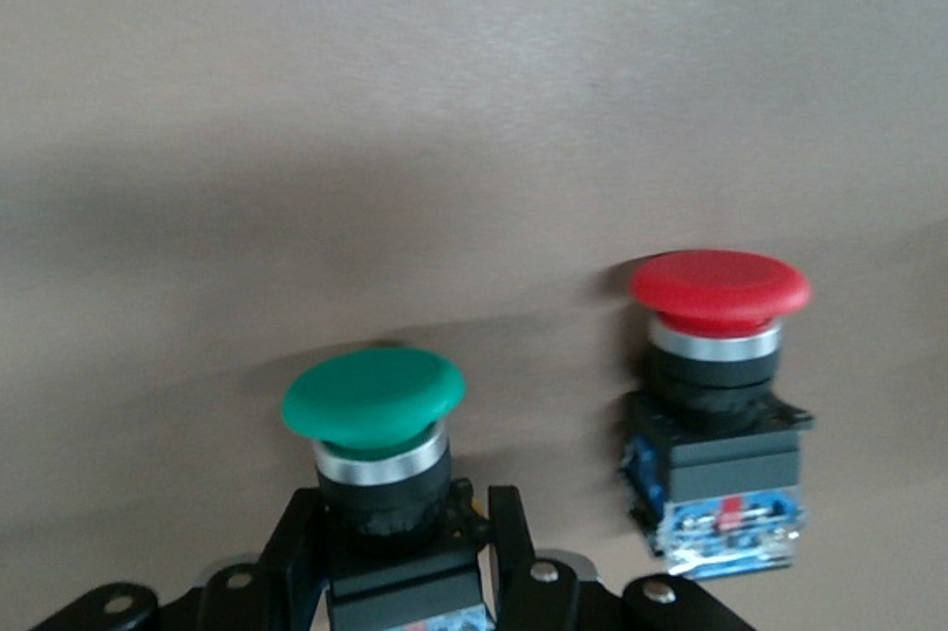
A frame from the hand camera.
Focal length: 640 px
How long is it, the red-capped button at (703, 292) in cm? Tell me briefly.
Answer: 3.6 cm end to end.
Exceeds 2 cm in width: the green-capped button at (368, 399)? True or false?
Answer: true
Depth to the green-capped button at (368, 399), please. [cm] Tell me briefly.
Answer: About 12.6 cm.
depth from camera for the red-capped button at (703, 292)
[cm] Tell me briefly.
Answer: I'd say 13.7 cm.
